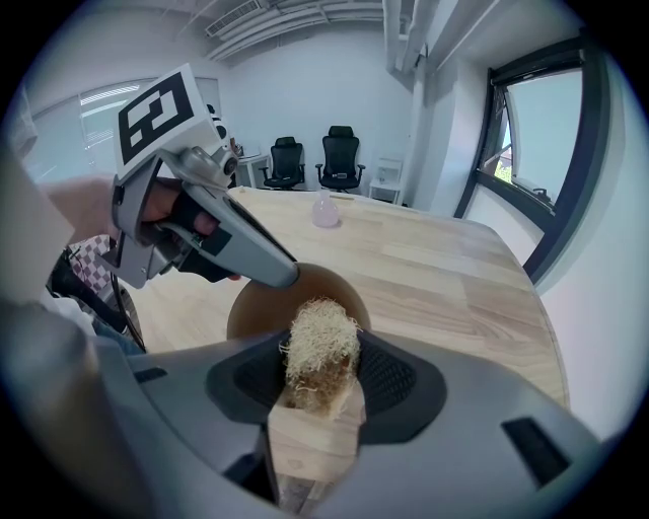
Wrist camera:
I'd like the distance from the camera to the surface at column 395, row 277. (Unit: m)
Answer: 0.28 m.
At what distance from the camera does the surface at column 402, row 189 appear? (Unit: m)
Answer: 1.79 m.
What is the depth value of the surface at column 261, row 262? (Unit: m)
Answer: 0.10 m.
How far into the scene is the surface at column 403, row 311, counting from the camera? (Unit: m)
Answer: 0.22 m.
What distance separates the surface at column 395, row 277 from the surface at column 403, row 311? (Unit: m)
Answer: 0.07 m.
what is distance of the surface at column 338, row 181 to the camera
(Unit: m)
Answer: 1.94 m.
